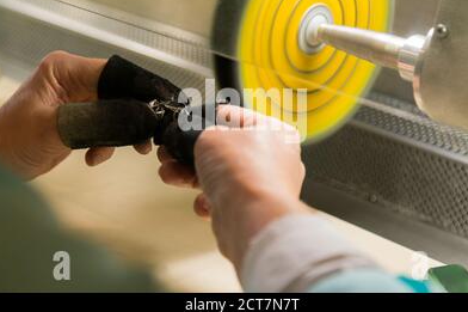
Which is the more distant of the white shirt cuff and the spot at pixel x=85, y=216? spot at pixel x=85, y=216
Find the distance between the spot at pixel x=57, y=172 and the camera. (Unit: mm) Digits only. 1068
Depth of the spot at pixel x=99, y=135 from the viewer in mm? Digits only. 982
